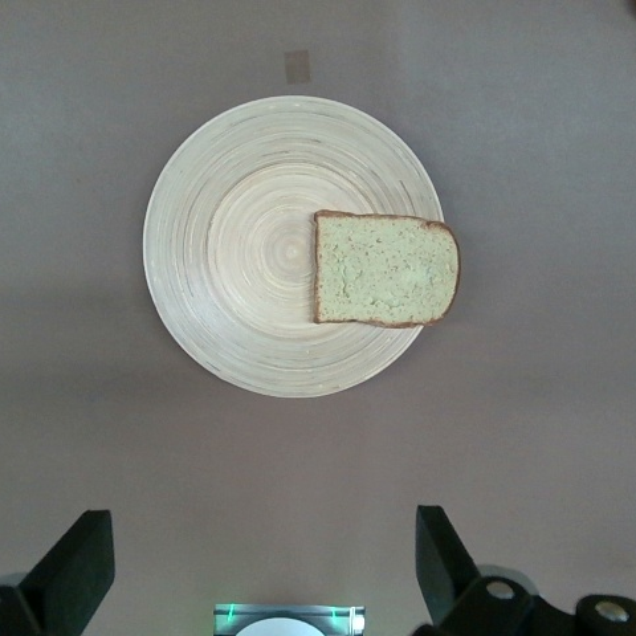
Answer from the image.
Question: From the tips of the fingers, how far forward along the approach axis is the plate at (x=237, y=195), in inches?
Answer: 14.9 in

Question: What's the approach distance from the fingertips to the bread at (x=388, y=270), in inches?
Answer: 13.9 in

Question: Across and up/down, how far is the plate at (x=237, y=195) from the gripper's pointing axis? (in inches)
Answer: 2.1 in to the left and 6.4 in up

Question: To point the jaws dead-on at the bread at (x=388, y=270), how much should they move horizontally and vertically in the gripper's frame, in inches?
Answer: 3.9 in to the right and 3.3 in up

